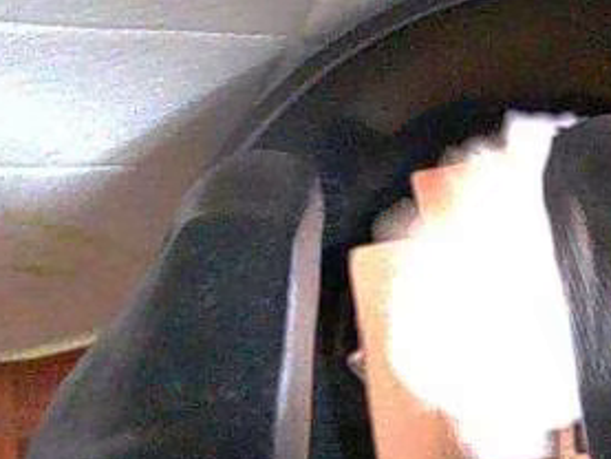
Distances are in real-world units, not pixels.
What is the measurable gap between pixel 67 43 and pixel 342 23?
0.085m

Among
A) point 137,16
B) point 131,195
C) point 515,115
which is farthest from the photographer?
point 131,195

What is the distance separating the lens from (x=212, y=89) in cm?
31.6

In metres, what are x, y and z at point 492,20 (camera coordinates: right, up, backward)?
(0.062, 0.069, -0.285)

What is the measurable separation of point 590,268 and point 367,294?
0.941ft

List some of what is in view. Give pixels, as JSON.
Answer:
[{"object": "white crumpled paper wad", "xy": [484, 299]}]

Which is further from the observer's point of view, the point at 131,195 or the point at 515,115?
the point at 131,195

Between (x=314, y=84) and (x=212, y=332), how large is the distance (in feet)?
0.780

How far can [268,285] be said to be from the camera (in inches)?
2.73

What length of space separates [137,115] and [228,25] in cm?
6.3

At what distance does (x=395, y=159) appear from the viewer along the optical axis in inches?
13.68

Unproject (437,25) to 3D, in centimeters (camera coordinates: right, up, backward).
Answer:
(4.3, 6.6, -28.3)

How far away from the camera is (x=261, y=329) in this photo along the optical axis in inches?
2.58

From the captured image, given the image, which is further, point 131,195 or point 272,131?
point 131,195

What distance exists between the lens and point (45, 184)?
372 mm

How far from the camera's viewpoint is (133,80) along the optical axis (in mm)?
303

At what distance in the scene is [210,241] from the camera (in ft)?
0.240

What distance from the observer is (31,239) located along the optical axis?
0.429 meters
